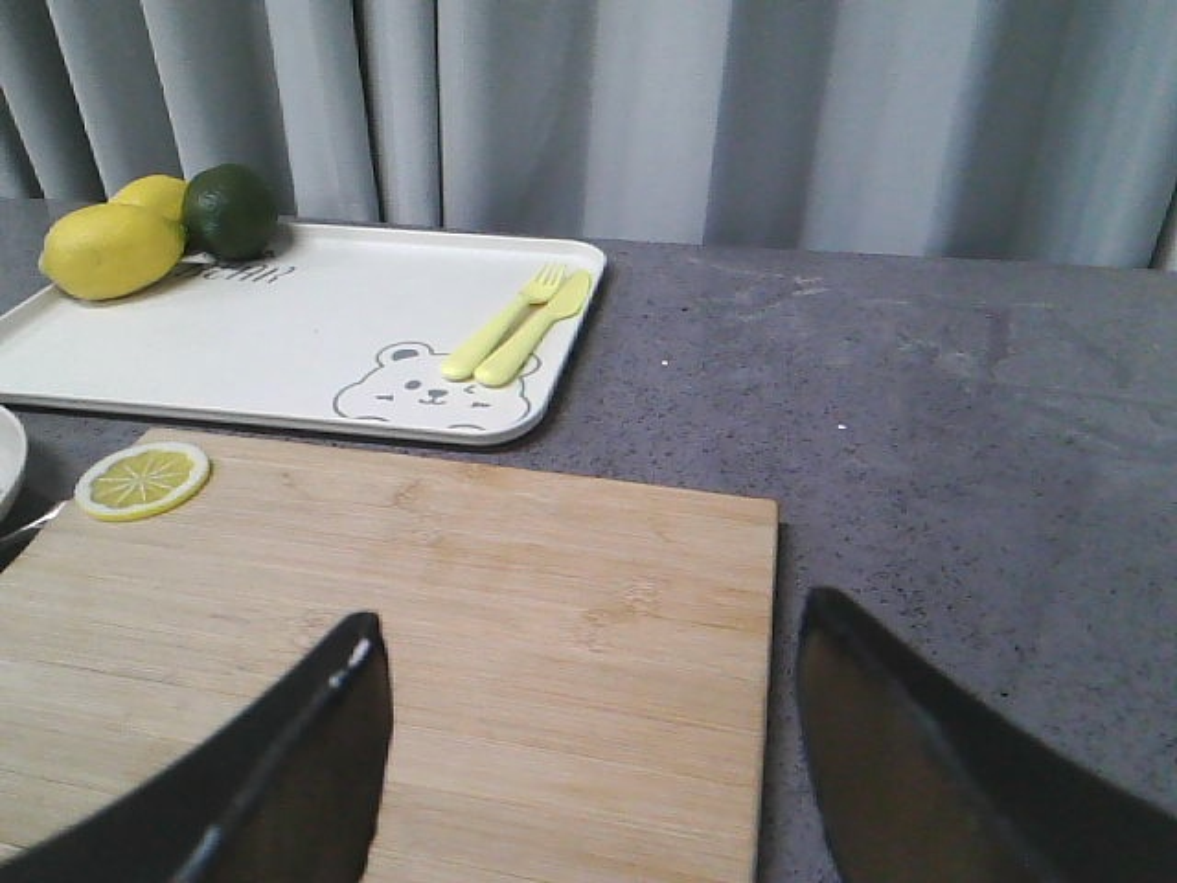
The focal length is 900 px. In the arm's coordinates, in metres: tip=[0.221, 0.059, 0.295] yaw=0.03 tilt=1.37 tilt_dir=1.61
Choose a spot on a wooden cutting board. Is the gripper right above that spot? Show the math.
Wooden cutting board: pixel (578, 624)
Spot straight below the gripper: below the image
Offset right in the image ~ -0.016 m
Offset up in the image ~ 0.177 m
Image right, in the arm's axes = (cos(yaw), sin(yaw)) = (cos(0.03), sin(0.03)) = (1.000, 0.030)
Image up, in the arm's axes = (-sin(yaw), cos(yaw)) = (-0.030, 1.000)
Move = offset right * image right + offset up * image up = -0.016 * (1.000, 0.030) + 0.177 * (-0.030, 1.000) = (-0.021, 0.177) m
Target = tip + move = (0.221, 0.059) + (-0.021, 0.177) = (0.200, 0.236) m
Distance to move = sqrt((-0.021)**2 + 0.177**2) = 0.178 m
Lined up (within 0.02 m)? 0.178 >= 0.02, so no
